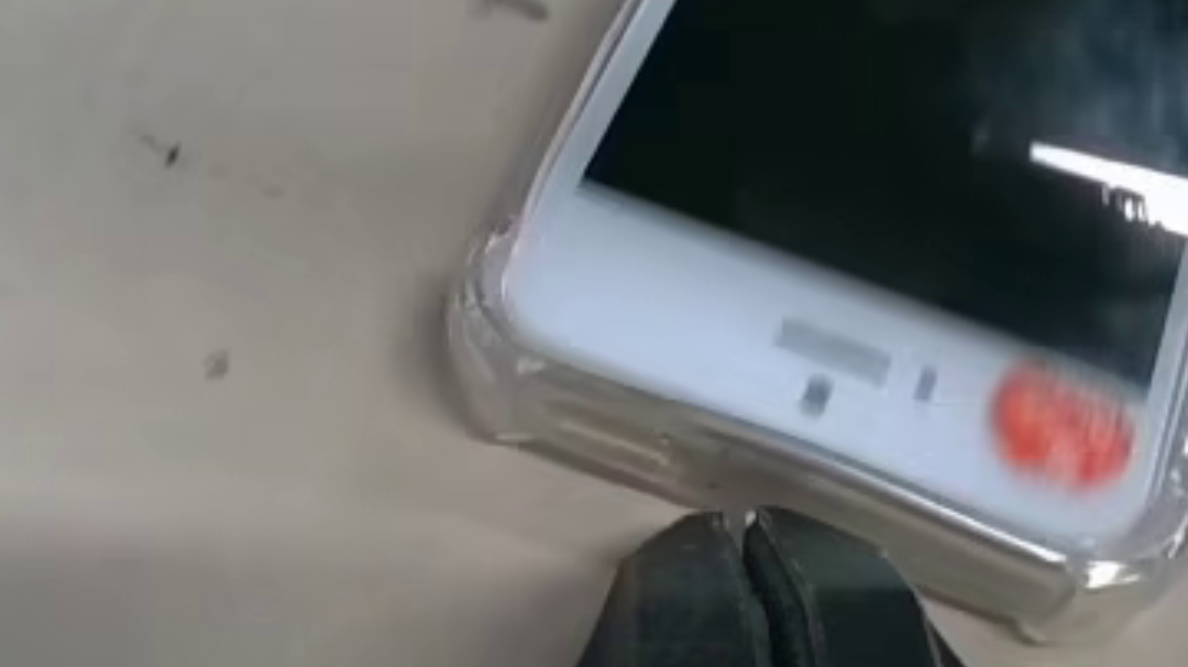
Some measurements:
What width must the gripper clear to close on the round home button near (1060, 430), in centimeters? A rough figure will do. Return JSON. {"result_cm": 1}
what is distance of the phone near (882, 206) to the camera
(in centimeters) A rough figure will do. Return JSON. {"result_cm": 11}
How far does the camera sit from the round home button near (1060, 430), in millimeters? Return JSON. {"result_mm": 101}
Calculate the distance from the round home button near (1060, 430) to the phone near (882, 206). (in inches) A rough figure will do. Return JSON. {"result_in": 1}
